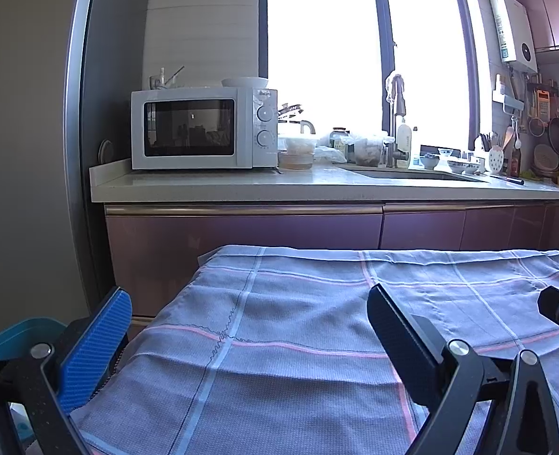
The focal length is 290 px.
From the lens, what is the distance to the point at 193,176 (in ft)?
2.500

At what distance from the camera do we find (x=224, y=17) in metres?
1.012

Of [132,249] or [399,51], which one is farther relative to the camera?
[399,51]

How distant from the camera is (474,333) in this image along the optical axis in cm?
27.4

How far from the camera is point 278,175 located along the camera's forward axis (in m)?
0.826

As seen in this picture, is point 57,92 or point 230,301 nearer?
point 230,301

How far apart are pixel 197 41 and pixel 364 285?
116.5 cm

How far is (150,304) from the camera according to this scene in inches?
28.51

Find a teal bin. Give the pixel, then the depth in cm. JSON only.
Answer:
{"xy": [18, 337], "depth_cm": 27.3}

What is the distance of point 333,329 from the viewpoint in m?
0.301

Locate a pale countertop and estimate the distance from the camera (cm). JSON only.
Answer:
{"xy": [293, 188], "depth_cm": 69.9}

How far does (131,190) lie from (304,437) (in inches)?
24.99

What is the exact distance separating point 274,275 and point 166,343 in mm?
190

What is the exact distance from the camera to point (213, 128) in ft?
2.660

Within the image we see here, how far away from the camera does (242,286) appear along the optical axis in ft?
1.218

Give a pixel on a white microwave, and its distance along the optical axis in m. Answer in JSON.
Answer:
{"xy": [203, 128], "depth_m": 0.809}

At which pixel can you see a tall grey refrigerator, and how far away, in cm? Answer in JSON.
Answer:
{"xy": [9, 135], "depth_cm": 43.5}

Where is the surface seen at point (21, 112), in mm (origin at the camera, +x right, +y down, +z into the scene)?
(-580, -251, 428)

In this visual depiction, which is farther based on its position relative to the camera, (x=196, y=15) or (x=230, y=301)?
(x=196, y=15)

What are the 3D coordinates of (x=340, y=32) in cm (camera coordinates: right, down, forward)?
(34.4, -98.5, 123.4)

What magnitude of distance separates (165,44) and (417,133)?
4.169 ft
